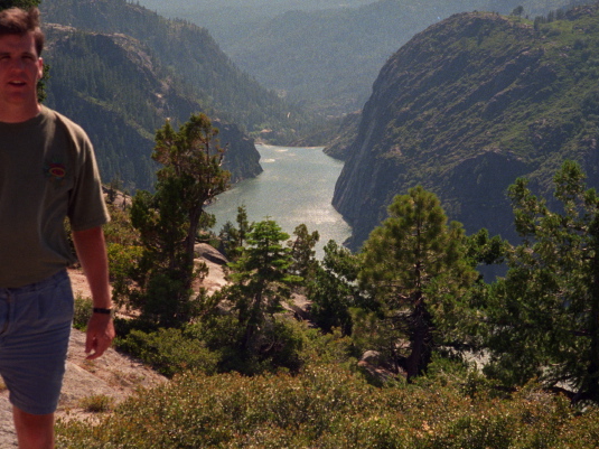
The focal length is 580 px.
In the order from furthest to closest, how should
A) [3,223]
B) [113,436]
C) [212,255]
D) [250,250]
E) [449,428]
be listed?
[212,255], [250,250], [449,428], [113,436], [3,223]

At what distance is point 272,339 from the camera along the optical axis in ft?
76.5

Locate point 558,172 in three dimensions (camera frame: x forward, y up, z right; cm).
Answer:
(1825, 162, 821)

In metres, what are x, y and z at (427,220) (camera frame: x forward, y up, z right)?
(25.63, 0.18, 5.65)

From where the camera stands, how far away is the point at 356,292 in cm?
3418

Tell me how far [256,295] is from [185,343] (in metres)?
4.54

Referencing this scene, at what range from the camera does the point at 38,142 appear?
3376mm

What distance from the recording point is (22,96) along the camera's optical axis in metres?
3.35

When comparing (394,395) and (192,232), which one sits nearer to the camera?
(394,395)

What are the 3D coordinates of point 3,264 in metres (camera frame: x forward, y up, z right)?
(3.29, -0.22, -1.62)

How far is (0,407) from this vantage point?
728 centimetres

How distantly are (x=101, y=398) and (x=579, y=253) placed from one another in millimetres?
14246

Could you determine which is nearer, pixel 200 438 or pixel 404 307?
pixel 200 438

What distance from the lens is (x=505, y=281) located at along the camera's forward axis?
65.1 feet

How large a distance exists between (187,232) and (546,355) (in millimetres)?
13677

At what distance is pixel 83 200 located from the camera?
3.63 metres

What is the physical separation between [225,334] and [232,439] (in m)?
13.3

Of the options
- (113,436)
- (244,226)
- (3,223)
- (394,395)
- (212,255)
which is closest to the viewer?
(3,223)

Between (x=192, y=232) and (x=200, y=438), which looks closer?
(x=200, y=438)

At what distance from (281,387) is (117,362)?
696 centimetres

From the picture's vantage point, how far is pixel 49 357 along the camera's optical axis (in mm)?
3448

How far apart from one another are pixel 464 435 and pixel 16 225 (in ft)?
26.3

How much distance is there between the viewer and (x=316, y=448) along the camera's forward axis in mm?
8162
